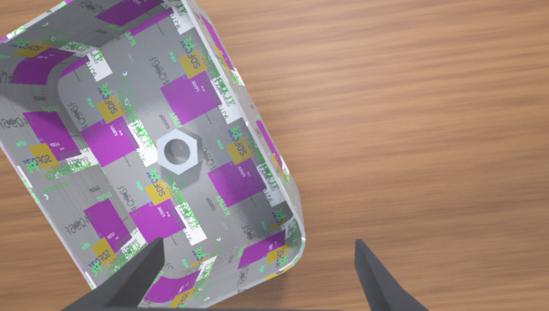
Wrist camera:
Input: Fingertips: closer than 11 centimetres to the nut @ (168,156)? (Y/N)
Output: N.
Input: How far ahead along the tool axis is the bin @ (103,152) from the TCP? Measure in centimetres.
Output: About 15.3 centimetres.
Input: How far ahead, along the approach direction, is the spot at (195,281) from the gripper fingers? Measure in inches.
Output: About 4.5 inches.
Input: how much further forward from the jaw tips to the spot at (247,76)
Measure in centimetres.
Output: About 15.7 centimetres.
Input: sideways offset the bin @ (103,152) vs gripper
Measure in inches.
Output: Left 5.6 inches.
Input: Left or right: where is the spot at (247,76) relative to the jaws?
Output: Left.
